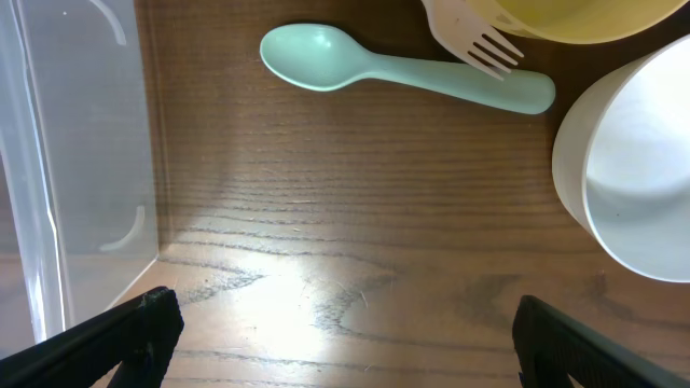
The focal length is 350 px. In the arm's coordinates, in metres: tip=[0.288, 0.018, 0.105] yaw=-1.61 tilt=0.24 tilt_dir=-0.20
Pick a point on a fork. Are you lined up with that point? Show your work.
Fork: at (460, 30)
Spot straight below the gripper: (335, 212)
Error right in the picture ≈ 0.066 m
Error up in the picture ≈ 0.102 m
Picture right, in the arm's axes = (cos(yaw), sin(yaw)) = (cos(-1.61), sin(-1.61)) = (-0.039, -0.999)
Picture up, in the arm's axes = (-sin(yaw), cos(yaw)) = (0.999, -0.039)
Move = error right · picture right + error up · picture up = 0.066 · (-0.039, -0.999) + 0.102 · (0.999, -0.039) = (0.099, -0.070) m
Target = tip + move = (0.288, 0.018) + (0.099, -0.070) = (0.387, -0.052) m
Distance to move = √(0.099² + (-0.070)²) = 0.121 m
Lined up (within 0.02 m)? 0.121 ≥ 0.02, so no
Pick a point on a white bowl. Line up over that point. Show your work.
White bowl: at (621, 147)
Spot straight below the gripper: (335, 212)
Error right in the picture ≈ 0.167 m
Error up in the picture ≈ 0.041 m
Picture right, in the arm's axes = (cos(yaw), sin(yaw)) = (cos(-1.61), sin(-1.61)) = (-0.039, -0.999)
Picture up, in the arm's axes = (-sin(yaw), cos(yaw)) = (0.999, -0.039)
Move = error right · picture right + error up · picture up = 0.167 · (-0.039, -0.999) + 0.041 · (0.999, -0.039) = (0.034, -0.168) m
Target = tip + move = (0.288, 0.018) + (0.034, -0.168) = (0.322, -0.150) m
Distance to move = √(0.034² + (-0.168)²) = 0.171 m
Already lined up (within 0.02 m)? 0.171 ≥ 0.02, so no
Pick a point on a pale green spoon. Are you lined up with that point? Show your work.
Pale green spoon: at (313, 54)
Spot straight below the gripper: (335, 212)
Error right in the picture ≈ -0.011 m
Error up in the picture ≈ 0.089 m
Picture right, in the arm's axes = (cos(yaw), sin(yaw)) = (cos(-1.61), sin(-1.61)) = (-0.039, -0.999)
Picture up, in the arm's axes = (-sin(yaw), cos(yaw)) = (0.999, -0.039)
Move = error right · picture right + error up · picture up = -0.011 · (-0.039, -0.999) + 0.089 · (0.999, -0.039) = (0.089, 0.008) m
Target = tip + move = (0.288, 0.018) + (0.089, 0.008) = (0.377, 0.026) m
Distance to move = √(0.089² + 0.008²) = 0.089 m
Lined up (within 0.02 m)? 0.089 ≥ 0.02, so no
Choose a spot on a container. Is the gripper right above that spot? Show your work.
Container: at (76, 138)
Spot straight below the gripper: (335, 212)
Error right in the picture ≈ -0.148 m
Error up in the picture ≈ 0.044 m
Picture right, in the arm's axes = (cos(yaw), sin(yaw)) = (cos(-1.61), sin(-1.61)) = (-0.039, -0.999)
Picture up, in the arm's axes = (-sin(yaw), cos(yaw)) = (0.999, -0.039)
Move = error right · picture right + error up · picture up = -0.148 · (-0.039, -0.999) + 0.044 · (0.999, -0.039) = (0.050, 0.146) m
Target = tip + move = (0.288, 0.018) + (0.050, 0.146) = (0.338, 0.164) m
Distance to move = √(0.050² + 0.146²) = 0.154 m
Lined up (within 0.02 m)? 0.154 ≥ 0.02, so no
